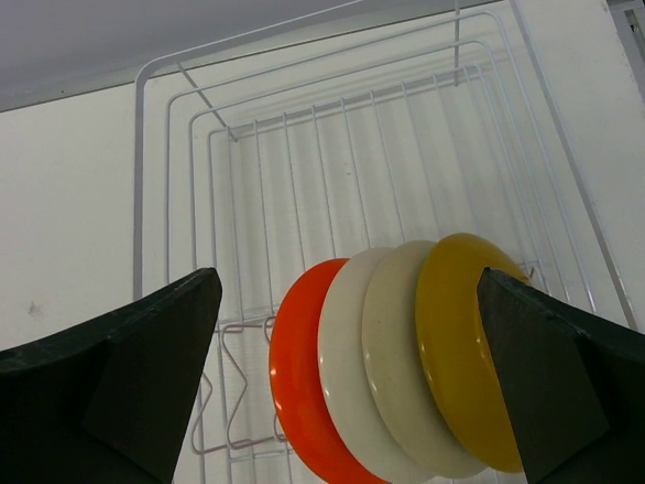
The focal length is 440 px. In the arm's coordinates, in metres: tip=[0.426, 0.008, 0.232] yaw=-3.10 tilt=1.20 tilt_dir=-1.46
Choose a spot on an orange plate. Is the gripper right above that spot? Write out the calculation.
Orange plate: pixel (297, 386)
Spot straight below the gripper: (384, 316)
Gap right in the image ≈ -0.051 m
Gap up in the image ≈ -0.038 m
Image right, in the arm's axes = (cos(yaw), sin(yaw)) = (cos(-3.10), sin(-3.10)) = (-0.999, -0.042)
Image up, in the arm's axes = (-sin(yaw), cos(yaw)) = (0.042, -0.999)
Move = gap right × image right + gap up × image up = -0.051 × (-0.999, -0.042) + (-0.038) × (0.042, -0.999) = (0.049, 0.040) m
New position = tip + move = (0.426, 0.008) + (0.049, 0.040) = (0.475, 0.048) m
Length of the move = √(0.049² + 0.040²) = 0.063 m
Lined up (within 0.02 m)? 0.063 ≥ 0.02, so no
